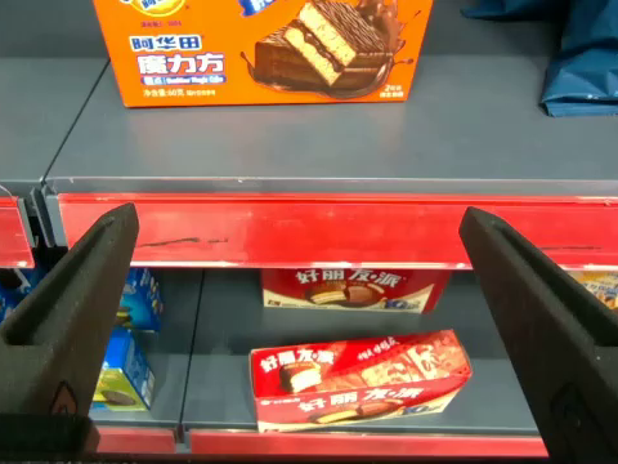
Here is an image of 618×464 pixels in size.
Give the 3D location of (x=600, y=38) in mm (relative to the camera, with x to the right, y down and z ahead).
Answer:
(170, -114, 261)

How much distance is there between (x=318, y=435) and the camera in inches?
20.52

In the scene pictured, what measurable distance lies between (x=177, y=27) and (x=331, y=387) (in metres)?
0.375

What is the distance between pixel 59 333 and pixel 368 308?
0.576 m

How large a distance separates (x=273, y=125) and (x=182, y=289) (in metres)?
0.444

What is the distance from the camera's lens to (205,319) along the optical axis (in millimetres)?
599

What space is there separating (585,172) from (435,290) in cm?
38.9

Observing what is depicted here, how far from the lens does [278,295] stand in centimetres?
61.3

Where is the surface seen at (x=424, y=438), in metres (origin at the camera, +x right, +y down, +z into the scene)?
(0.142, 0.258, 0.538)

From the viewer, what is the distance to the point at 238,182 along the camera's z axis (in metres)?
0.214

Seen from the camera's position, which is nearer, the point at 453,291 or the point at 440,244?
the point at 440,244

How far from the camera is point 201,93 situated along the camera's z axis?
9.74 inches

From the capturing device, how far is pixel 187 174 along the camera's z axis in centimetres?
21.4

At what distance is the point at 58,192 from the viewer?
0.212m

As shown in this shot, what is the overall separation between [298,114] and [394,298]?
0.415 metres

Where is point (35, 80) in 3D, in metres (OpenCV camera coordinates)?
(-0.183, -0.102, 0.266)

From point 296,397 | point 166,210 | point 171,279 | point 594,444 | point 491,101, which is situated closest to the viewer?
point 594,444

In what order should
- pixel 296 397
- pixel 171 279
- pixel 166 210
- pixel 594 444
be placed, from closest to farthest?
pixel 594 444 < pixel 166 210 < pixel 296 397 < pixel 171 279

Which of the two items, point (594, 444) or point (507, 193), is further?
point (507, 193)

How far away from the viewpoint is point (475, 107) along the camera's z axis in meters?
0.265

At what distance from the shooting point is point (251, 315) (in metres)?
0.609

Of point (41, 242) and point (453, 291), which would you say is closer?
point (41, 242)

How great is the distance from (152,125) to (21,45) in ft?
0.506
